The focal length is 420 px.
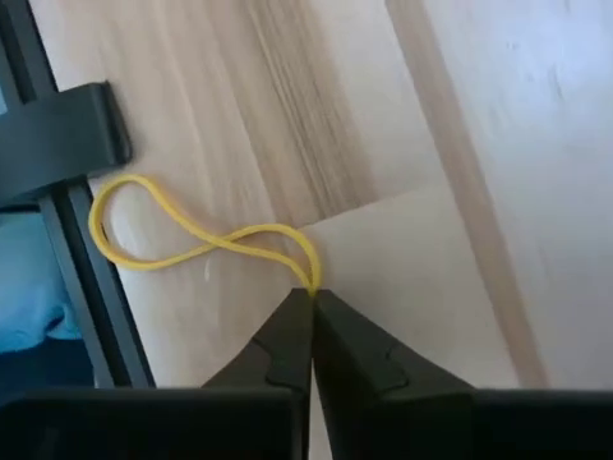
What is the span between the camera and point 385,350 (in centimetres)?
7.2

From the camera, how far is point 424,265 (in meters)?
0.101

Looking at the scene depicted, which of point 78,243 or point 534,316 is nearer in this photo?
point 534,316

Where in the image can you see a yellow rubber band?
(197, 239)

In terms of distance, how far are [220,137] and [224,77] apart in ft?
0.050

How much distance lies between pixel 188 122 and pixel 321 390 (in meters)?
0.075

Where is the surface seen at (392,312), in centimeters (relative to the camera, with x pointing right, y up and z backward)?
(2.1, -2.0, -10.3)

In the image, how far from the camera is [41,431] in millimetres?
35

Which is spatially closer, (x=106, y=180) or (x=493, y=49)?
(x=493, y=49)

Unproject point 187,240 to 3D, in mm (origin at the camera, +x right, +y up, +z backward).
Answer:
(-33, -3, -111)

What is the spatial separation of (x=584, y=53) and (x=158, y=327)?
121 mm

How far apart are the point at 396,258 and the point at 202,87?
66 millimetres

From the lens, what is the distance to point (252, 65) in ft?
0.340

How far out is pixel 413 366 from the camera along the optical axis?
68 millimetres

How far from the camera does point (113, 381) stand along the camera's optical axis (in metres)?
0.116

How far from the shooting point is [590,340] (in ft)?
0.315

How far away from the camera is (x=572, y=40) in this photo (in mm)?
91
